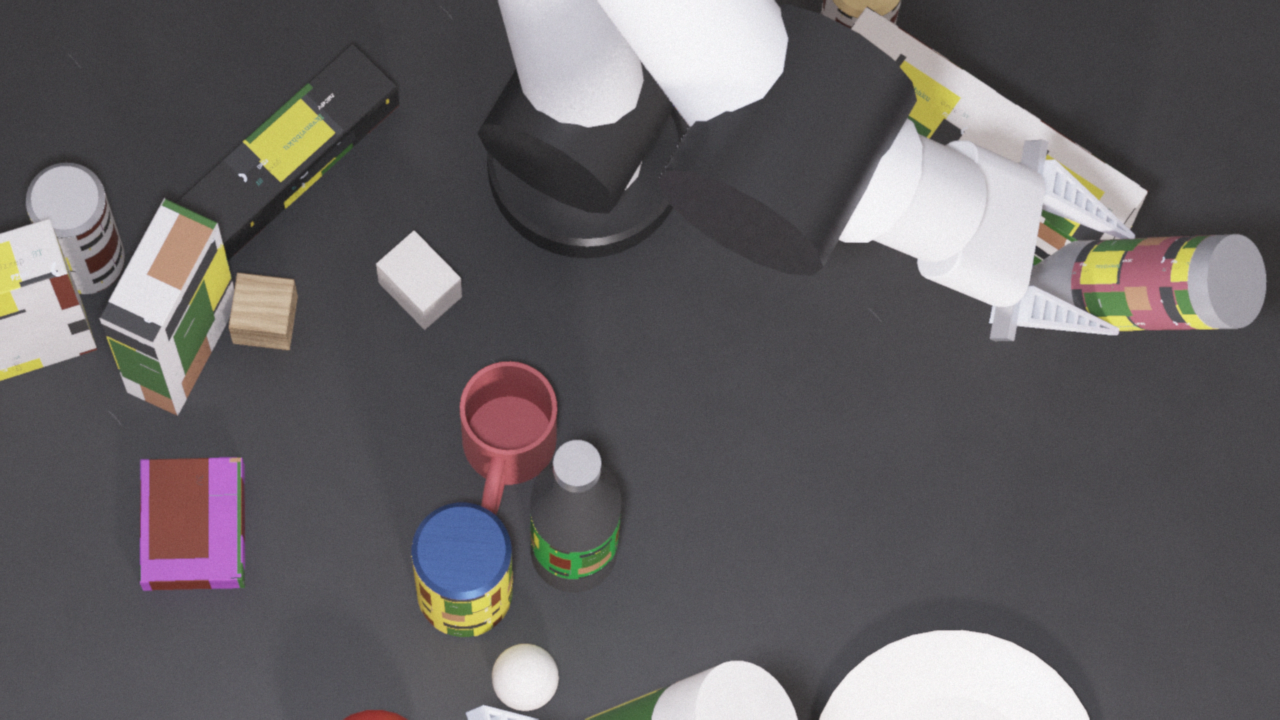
- the mug located at [508, 426] depth value: 2.62 m.
- straight-line distance the cube located at [263, 311] to the box located at [169, 307]: 0.15 m.
- point [230, 509] → the ball located at [525, 677] length: 0.24 m.
